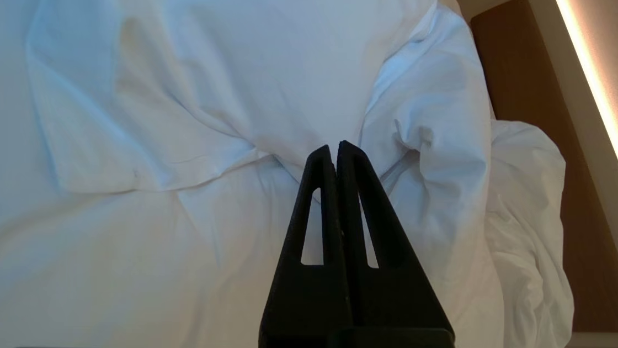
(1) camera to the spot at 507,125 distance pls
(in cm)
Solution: 94.8
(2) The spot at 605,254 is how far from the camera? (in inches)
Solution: 51.8
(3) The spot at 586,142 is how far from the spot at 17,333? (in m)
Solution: 1.752
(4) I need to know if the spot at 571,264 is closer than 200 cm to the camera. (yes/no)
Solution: yes
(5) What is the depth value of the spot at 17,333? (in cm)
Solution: 15.8
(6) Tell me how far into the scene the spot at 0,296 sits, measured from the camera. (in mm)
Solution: 156
